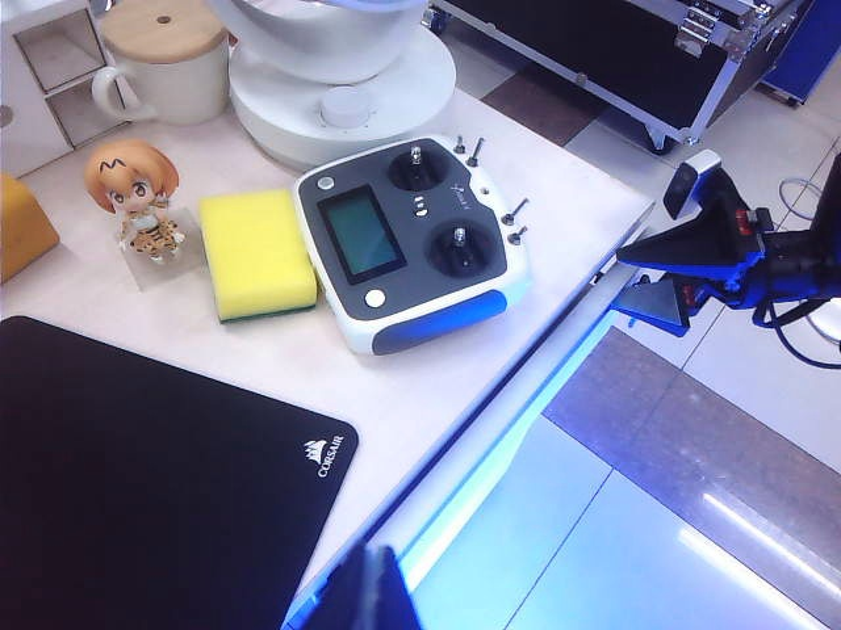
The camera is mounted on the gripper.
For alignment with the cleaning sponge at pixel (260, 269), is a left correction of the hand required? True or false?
true

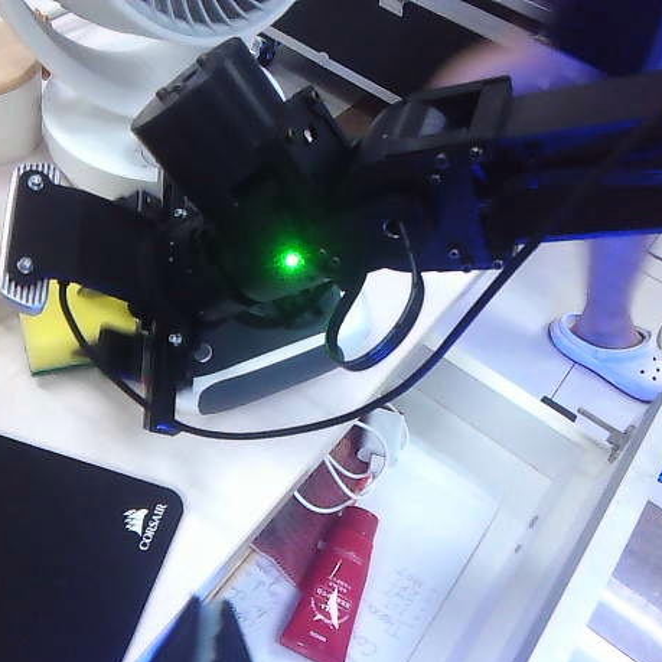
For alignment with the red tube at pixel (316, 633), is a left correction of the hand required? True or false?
false

